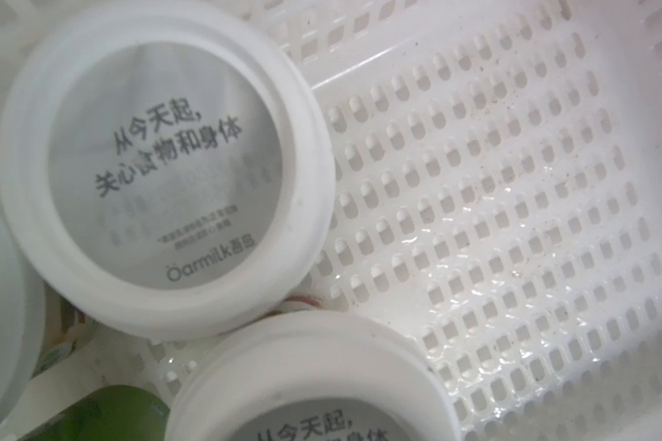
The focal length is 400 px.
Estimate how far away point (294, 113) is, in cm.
8.4
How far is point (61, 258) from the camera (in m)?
0.082
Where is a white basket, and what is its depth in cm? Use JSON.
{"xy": [605, 98], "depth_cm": 17.0}
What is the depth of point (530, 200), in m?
0.172
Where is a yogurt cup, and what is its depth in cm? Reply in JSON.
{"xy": [168, 167], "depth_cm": 8.7}
